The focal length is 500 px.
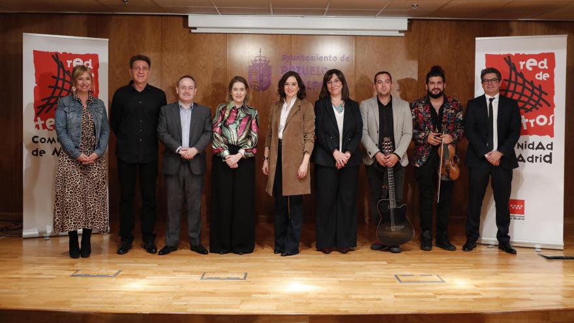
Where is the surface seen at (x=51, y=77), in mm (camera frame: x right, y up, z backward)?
(-2434, 869, -5160)

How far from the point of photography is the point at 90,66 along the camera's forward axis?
5273 millimetres

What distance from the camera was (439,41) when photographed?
6176 mm

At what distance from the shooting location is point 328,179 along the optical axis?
4586 mm

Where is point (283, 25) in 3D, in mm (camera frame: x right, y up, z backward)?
(-43, 1613, -5941)

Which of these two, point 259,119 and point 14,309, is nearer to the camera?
point 14,309

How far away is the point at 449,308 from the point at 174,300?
1.78 m

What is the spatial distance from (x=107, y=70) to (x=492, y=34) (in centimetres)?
459

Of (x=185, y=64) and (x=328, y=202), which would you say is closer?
(x=328, y=202)

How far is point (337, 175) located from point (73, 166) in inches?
91.4

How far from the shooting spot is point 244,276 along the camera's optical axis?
12.7ft

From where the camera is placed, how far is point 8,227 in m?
5.65

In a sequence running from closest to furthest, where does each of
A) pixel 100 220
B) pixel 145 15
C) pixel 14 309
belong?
1. pixel 14 309
2. pixel 100 220
3. pixel 145 15

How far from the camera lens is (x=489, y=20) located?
6137 mm

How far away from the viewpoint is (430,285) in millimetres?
3664

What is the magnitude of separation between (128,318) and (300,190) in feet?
6.34

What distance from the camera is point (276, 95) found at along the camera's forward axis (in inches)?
241

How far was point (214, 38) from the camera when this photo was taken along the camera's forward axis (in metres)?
6.09

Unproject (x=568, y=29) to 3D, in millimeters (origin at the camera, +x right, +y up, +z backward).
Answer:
(3491, 1634, -6199)

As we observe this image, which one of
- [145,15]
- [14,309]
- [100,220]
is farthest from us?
[145,15]

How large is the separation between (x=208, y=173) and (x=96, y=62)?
1847 millimetres

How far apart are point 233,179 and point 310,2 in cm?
216

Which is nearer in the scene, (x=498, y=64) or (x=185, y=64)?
(x=498, y=64)
